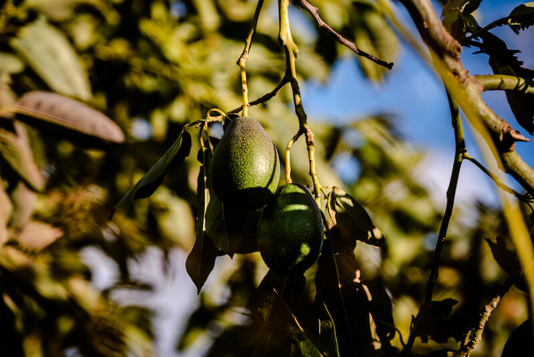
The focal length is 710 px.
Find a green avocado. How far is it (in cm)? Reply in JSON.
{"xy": [245, 166], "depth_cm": 70.4}
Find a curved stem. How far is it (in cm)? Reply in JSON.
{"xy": [265, 95], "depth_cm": 76.1}
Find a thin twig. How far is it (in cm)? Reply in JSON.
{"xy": [446, 214], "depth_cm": 67.8}
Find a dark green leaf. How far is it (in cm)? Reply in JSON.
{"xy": [201, 243], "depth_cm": 75.1}
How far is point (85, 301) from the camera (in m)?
1.08
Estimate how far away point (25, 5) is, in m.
1.12
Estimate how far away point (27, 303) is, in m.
1.02
